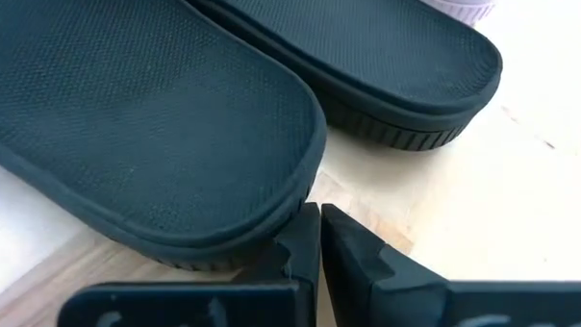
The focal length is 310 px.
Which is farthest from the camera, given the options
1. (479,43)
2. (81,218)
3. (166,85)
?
(479,43)

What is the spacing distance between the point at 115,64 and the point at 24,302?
80 mm

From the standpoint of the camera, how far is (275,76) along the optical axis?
0.380 ft

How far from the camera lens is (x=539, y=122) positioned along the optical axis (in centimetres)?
15.3

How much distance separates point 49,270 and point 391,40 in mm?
144

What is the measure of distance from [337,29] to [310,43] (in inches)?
0.60

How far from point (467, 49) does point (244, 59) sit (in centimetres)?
9.4

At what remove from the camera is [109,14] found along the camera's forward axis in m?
0.122

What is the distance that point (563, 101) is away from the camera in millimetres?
163

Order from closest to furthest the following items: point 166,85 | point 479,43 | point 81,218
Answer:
point 81,218 < point 166,85 < point 479,43

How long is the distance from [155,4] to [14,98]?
2.45 inches

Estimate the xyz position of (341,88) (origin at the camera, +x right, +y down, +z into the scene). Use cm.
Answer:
(1.9, -2.8, 11.6)

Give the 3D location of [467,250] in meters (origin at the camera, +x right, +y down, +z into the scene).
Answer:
(0.065, 0.032, 0.115)

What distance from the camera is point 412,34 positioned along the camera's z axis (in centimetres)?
13.2

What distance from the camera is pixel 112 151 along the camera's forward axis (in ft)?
0.318

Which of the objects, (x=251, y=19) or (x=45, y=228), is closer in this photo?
(x=45, y=228)

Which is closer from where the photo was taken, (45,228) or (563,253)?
(45,228)

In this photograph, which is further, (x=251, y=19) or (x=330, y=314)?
(x=251, y=19)

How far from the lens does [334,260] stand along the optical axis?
0.080 m

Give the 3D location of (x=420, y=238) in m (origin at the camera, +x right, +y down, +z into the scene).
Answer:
(0.048, 0.027, 0.114)

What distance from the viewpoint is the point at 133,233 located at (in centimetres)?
8.5

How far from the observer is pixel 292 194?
0.093m

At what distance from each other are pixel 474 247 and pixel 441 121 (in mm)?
49
